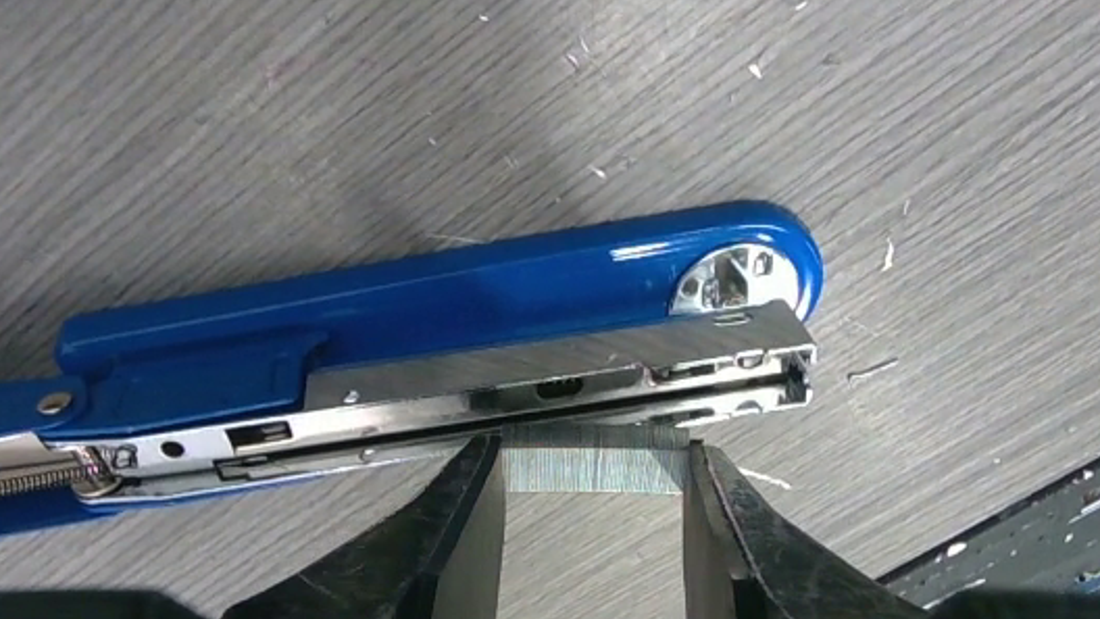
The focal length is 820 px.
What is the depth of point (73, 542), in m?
0.19
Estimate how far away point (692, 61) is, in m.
0.15
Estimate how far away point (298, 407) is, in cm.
14.5
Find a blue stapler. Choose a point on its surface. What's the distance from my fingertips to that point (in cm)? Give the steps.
Where the fingertips would meet: at (586, 454), depth ≈ 14.9 cm
Blue stapler: at (665, 317), depth ≈ 16.8 cm
Ahead = object depth - fingertip depth = 16.8 - 14.9 = 1.9 cm
Right of the fingertips ≈ 1.6 cm
Down from the fingertips ≈ -2.6 cm
Total distance = √(ahead² + right² + down²) = √(1.9² + 1.6² + (-2.6)²) = 3.6 cm
